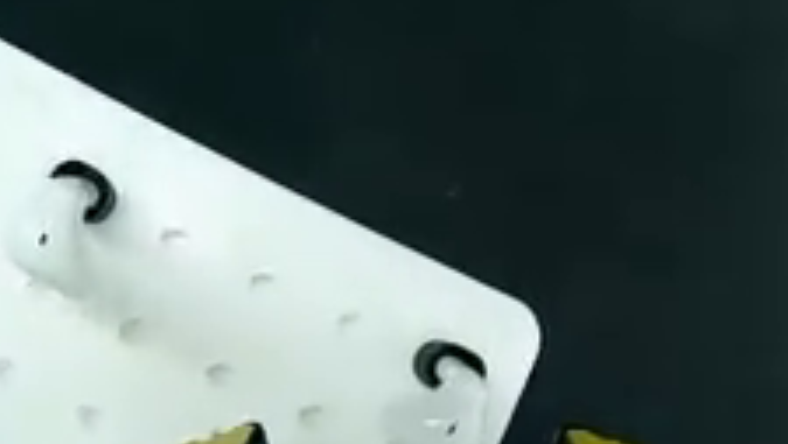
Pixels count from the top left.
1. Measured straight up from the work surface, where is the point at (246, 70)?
Its height is 0 millimeters.
